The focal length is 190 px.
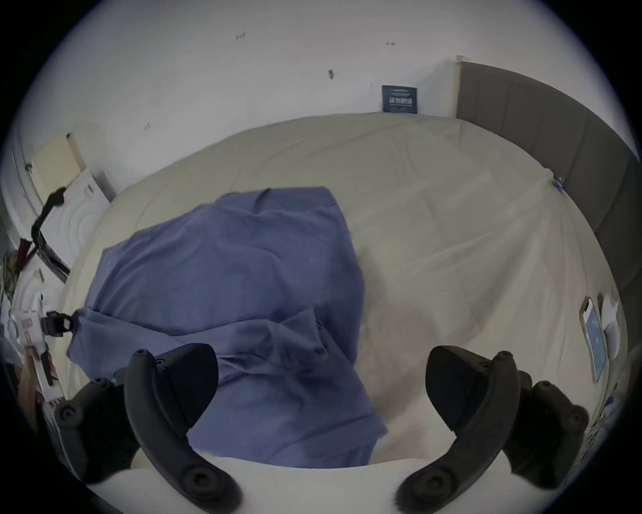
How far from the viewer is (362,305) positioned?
0.161 metres

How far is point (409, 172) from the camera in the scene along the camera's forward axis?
0.272 meters

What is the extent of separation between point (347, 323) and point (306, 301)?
0.137ft

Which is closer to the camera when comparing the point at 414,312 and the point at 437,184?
the point at 414,312

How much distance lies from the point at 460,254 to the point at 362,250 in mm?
113

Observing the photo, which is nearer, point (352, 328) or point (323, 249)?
point (352, 328)

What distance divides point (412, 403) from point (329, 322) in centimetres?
9.9

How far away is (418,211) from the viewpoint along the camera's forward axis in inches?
8.62

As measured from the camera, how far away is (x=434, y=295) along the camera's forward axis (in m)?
0.156

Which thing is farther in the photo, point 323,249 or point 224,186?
point 224,186

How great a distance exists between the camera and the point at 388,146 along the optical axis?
0.343 m

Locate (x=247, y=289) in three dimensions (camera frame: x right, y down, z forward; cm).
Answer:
(-7.4, 3.2, 18.1)

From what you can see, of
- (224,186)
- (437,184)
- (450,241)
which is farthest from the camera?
(224,186)

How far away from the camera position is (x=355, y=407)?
0.365 ft

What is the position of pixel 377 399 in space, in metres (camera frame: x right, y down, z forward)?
(0.044, 0.109, 0.116)

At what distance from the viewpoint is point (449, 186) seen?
24.1cm

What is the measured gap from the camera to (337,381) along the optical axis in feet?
0.409

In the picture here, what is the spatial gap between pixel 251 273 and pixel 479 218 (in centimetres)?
29.7

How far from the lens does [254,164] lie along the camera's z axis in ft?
1.232

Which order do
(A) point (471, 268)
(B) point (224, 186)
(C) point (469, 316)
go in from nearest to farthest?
(C) point (469, 316)
(A) point (471, 268)
(B) point (224, 186)

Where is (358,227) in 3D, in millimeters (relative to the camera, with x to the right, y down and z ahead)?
(44, -35, 217)

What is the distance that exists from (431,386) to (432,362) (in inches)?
0.59

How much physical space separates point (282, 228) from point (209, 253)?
3.94 inches
